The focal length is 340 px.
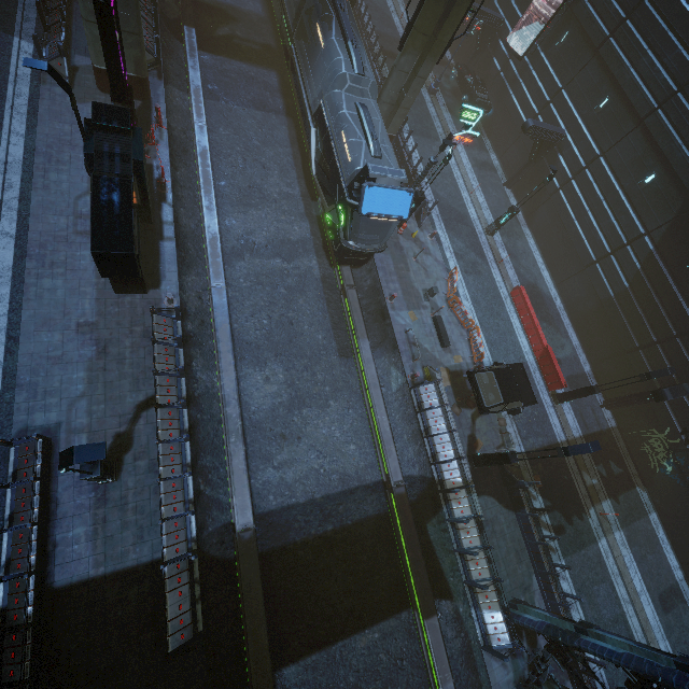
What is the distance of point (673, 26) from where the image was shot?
60.0 feet

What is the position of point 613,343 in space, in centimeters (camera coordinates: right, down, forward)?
(1714, -3, 2198)

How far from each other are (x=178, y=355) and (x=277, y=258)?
24.6ft

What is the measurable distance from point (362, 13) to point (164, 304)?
28.4 meters

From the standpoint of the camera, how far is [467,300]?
2097 centimetres

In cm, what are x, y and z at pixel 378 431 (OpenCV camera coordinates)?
(158, 403, 1603)

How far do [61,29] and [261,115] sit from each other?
9.66 metres

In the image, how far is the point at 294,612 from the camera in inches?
504

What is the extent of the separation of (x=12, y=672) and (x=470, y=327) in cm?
2164

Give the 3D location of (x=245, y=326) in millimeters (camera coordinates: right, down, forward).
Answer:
(-4615, -832, 16141)

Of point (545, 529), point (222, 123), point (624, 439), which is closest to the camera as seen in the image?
point (545, 529)

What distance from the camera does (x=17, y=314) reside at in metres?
12.0

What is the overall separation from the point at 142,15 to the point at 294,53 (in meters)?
8.06

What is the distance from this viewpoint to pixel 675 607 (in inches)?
723

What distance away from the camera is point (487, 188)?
1039 inches

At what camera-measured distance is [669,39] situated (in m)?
18.5

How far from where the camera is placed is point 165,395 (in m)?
12.2

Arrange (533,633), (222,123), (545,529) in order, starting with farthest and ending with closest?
(222,123) > (545,529) > (533,633)

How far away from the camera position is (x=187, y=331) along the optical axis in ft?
47.3

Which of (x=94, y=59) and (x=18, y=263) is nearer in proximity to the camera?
(x=18, y=263)

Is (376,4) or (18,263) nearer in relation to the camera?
(18,263)

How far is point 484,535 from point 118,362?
16993 mm

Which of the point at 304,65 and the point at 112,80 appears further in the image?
the point at 304,65
